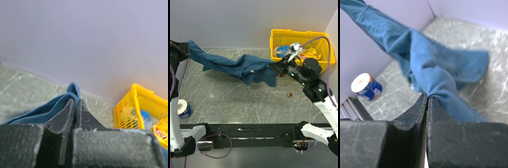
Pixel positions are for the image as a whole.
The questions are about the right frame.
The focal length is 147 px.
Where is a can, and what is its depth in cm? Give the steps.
Pixel: (367, 86)
Edges: (355, 78), (377, 96)
Size in pixels = √((377 - 355)² + (96 - 78)²) = 28 px
Physical size ≈ 13.6 cm
Distance = focal length · physical size / size in pixels = 147 · 13.6 / 28 = 71.4 cm
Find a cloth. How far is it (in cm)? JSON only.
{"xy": [423, 59], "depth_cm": 18.3}
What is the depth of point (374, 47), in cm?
78.4
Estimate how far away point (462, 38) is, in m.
0.771
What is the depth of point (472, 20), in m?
0.798
